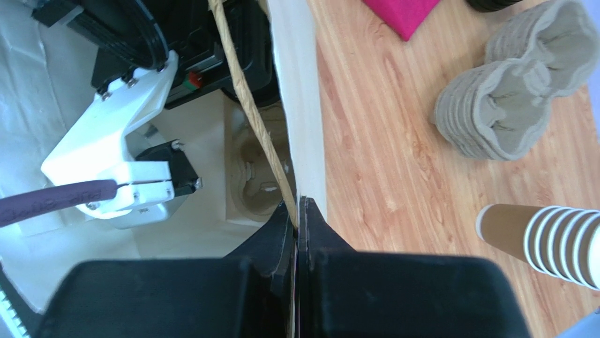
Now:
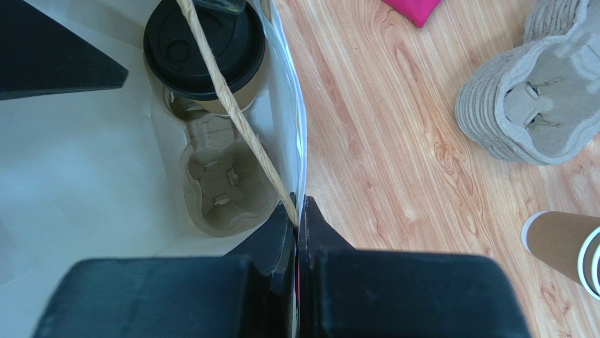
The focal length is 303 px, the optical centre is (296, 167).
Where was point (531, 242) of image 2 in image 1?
[484, 230]
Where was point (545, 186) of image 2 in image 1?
[493, 183]
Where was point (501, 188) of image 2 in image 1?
[462, 184]
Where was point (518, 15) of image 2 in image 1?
[477, 41]
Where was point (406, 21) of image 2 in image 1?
[393, 34]
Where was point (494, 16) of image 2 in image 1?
[460, 40]
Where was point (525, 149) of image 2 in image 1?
[492, 146]
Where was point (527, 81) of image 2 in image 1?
[489, 94]
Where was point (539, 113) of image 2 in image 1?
[496, 121]
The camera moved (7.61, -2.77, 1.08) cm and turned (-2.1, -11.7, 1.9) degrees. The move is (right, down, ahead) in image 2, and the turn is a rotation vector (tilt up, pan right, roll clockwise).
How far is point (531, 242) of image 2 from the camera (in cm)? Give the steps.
Match in image 1: (484, 230)
Lens distortion: small
Corrected for the turn = (484, 230) rotated by (2.1, 11.7, -1.9) degrees = (584, 220)
Parallax in x = 584 - 531 = 53 px
Pixels from centre = 584 - 296 = 288 px
Depth = (focal length × move right - pixels from centre × move ahead) / parallax = (303 × 7.61 - 288 × 1.08) / 53 = (2305.83 - 311.04) / 53 = 1994.79 / 53 = 37.6 cm
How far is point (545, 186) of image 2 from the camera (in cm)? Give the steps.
Match in image 1: (493, 183)
Lens distortion: small
Corrected for the turn = (493, 183) rotated by (2.1, 11.7, -1.9) degrees = (596, 165)
Parallax in x = 596 - 545 = 51 px
Pixels from centre = 596 - 296 = 300 px
Depth = (focal length × move right - pixels from centre × move ahead) / parallax = (303 × 7.61 - 300 × 1.08) / 51 = (2305.83 - 324) / 51 = 1981.83 / 51 = 38.9 cm
